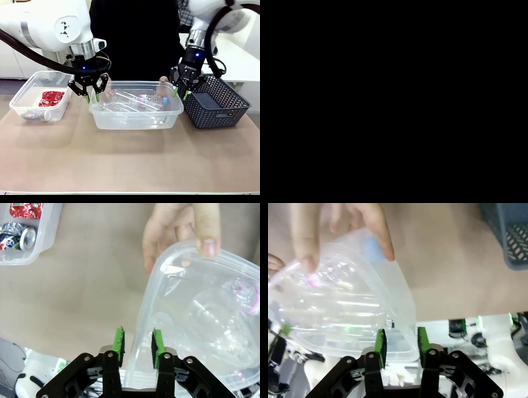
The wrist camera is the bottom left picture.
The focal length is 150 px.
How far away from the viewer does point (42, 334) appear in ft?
1.06

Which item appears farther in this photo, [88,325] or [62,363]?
[62,363]

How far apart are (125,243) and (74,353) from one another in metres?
0.30

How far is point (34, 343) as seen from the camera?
12.88 inches

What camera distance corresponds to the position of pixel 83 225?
26.7 cm

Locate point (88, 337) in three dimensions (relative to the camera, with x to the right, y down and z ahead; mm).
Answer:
(-94, 82, 346)

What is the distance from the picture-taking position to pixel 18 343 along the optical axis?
0.32 metres

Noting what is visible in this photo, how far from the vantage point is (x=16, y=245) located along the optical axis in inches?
9.58

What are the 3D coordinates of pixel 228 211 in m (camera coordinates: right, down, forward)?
(0.241, -0.218, 0.236)

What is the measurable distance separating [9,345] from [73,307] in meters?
1.72

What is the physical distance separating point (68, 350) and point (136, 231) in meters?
0.33

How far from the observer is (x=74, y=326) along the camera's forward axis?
33.1 centimetres

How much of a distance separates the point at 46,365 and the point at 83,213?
524mm

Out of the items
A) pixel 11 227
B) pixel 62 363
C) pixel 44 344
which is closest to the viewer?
pixel 11 227

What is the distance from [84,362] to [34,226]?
11.95 inches

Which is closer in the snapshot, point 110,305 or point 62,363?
point 110,305

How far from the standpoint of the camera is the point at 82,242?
0.28m

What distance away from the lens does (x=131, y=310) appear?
1.133ft

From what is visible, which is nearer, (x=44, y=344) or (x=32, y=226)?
(x=32, y=226)

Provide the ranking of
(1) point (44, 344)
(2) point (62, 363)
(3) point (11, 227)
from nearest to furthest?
(3) point (11, 227) < (1) point (44, 344) < (2) point (62, 363)

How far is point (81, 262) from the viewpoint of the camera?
29.1 cm

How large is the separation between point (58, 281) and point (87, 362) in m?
0.24

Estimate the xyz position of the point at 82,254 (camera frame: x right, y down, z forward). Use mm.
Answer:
(-92, -104, 286)
